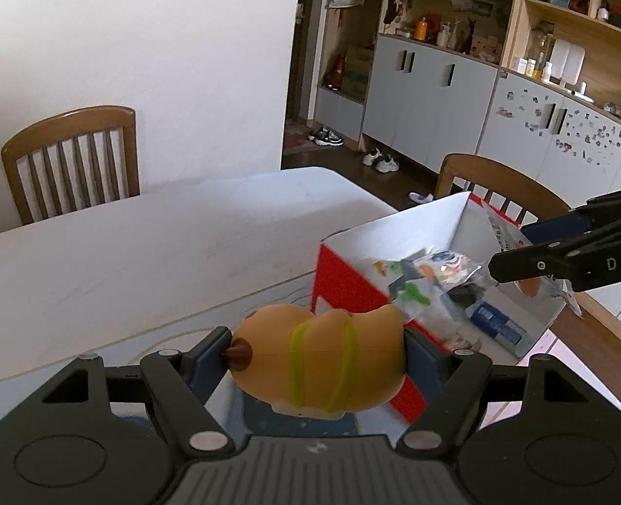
[request] Give the 3D distance separating pixel (382,340) and pixel (77,328). Use centimeters. Digits only.
[reply] 37.8
[request] how far apart pixel (480,219) and pixel (544,64)
Use centimeters. Digits only.
[reply] 187.1
[request] Which is closer: pixel (382,340), pixel (480,219)?
[reply] pixel (382,340)
[request] Order pixel (198,234) and pixel (544,64) by distance to the camera: which is closest?
[reply] pixel (198,234)
[request] Distance of pixel (298,43) from the lens (centimeters)? Digits only.
[reply] 280.2
[request] How far does pixel (390,48) lie from the point of view of this shot (centimeters)? Digits only.
[reply] 220.4
